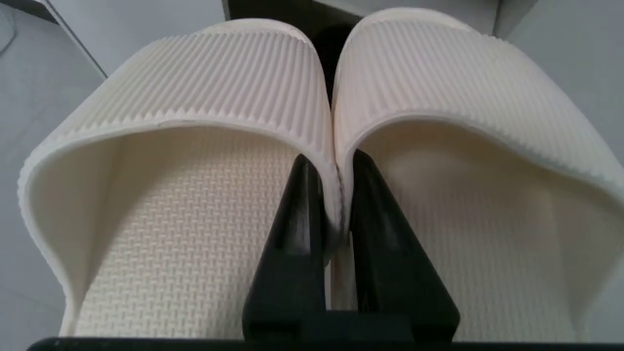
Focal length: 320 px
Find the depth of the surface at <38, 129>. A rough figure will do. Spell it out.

Seventy-eight centimetres.

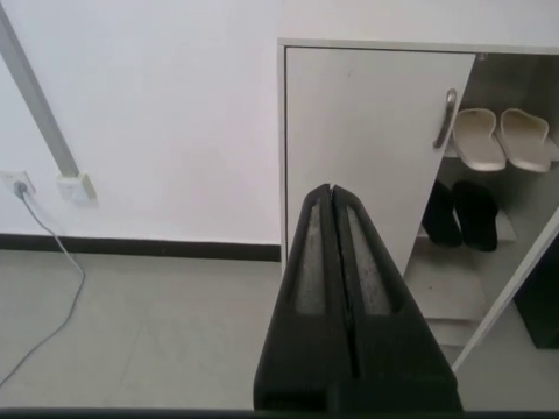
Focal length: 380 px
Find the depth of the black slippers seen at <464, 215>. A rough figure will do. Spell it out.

Seventy-one centimetres.

